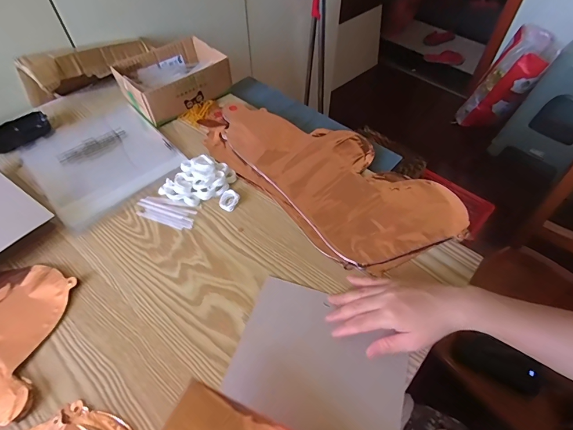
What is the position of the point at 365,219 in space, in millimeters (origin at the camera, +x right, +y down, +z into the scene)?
(118, 6, 511)

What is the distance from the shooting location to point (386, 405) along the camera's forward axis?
0.37 meters

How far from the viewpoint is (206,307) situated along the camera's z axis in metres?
0.44

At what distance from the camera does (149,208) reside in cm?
52.9

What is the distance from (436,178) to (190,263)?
0.71 meters

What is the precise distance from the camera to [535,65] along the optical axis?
5.151 ft

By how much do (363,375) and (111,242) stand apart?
1.255 feet

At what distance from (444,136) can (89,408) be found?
1983 mm

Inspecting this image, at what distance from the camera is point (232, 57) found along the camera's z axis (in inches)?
39.22

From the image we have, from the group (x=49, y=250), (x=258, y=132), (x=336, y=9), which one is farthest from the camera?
(x=336, y=9)

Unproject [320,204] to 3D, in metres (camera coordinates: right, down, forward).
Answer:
(0.053, -0.017, 0.536)

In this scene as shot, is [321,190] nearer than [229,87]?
Yes

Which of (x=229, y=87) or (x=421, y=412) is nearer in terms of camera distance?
(x=421, y=412)

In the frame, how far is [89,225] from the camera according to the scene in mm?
515

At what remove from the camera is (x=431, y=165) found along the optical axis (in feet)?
6.82

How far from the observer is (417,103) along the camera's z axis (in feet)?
6.15

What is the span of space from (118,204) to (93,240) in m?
0.07

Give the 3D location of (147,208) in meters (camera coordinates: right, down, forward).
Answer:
(-0.211, -0.009, 0.530)

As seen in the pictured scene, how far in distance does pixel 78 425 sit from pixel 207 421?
14.7cm

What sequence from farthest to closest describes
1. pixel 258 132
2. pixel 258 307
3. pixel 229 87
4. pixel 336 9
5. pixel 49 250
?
pixel 336 9
pixel 229 87
pixel 258 132
pixel 49 250
pixel 258 307

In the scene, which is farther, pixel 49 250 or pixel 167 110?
pixel 167 110

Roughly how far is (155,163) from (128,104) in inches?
7.08

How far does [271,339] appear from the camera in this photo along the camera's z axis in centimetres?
40.9
